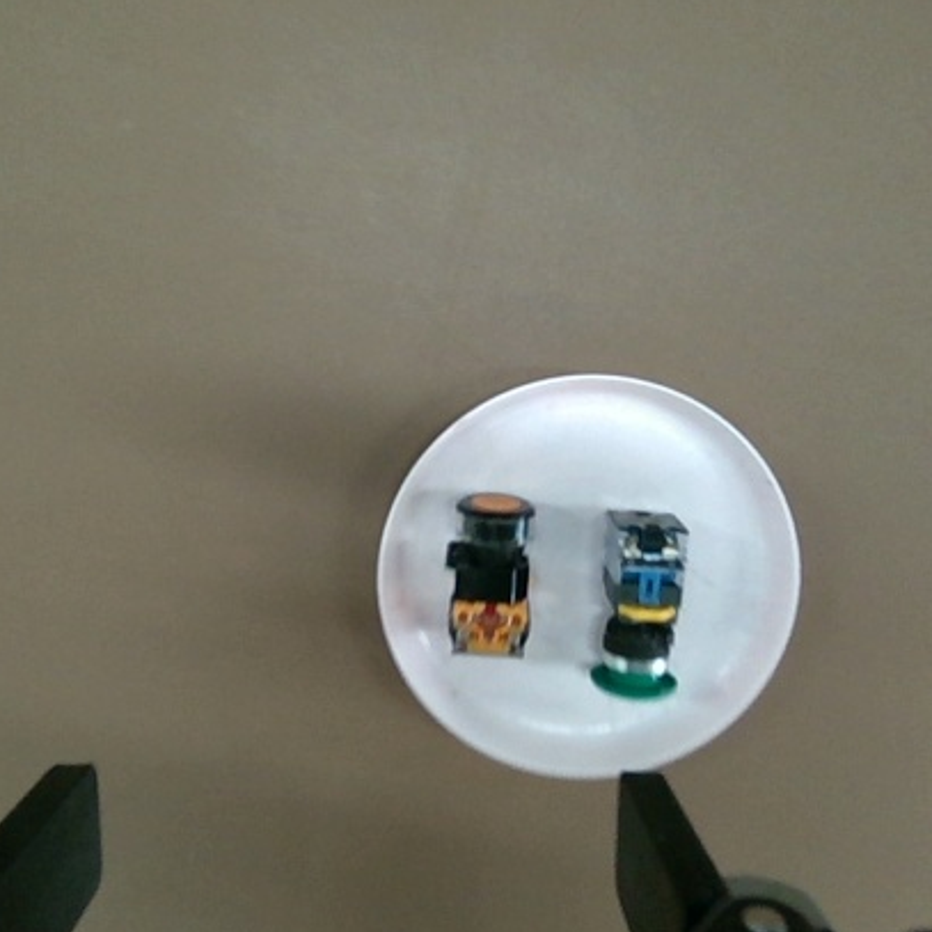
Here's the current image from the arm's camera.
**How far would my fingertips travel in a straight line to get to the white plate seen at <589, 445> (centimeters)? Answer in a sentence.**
The gap from the gripper tips to the white plate seen at <589, 445> is around 25.2 centimeters.

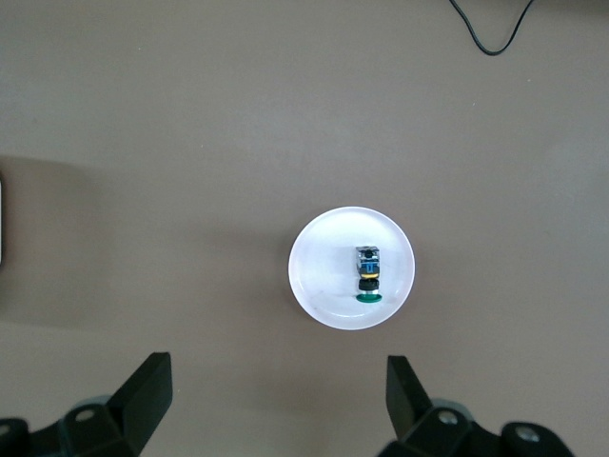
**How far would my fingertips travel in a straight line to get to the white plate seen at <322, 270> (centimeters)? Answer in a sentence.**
The gap from the gripper tips to the white plate seen at <322, 270> is around 39.2 centimeters.

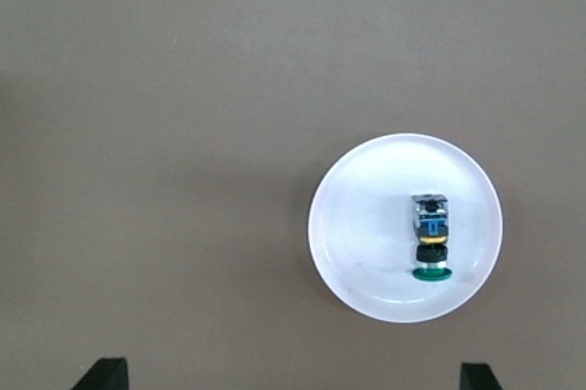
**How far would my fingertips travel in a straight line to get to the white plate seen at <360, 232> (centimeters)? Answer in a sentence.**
The gap from the gripper tips to the white plate seen at <360, 232> is around 39.2 centimeters.

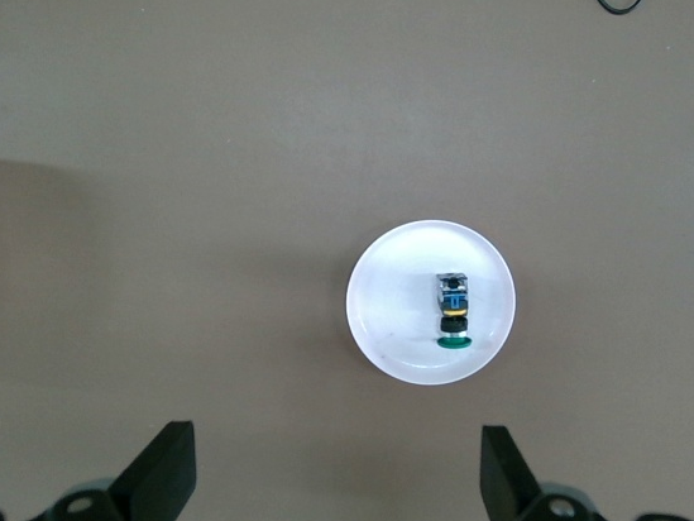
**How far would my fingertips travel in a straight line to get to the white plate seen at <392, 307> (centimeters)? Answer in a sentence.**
The gap from the gripper tips to the white plate seen at <392, 307> is around 38.8 centimeters.

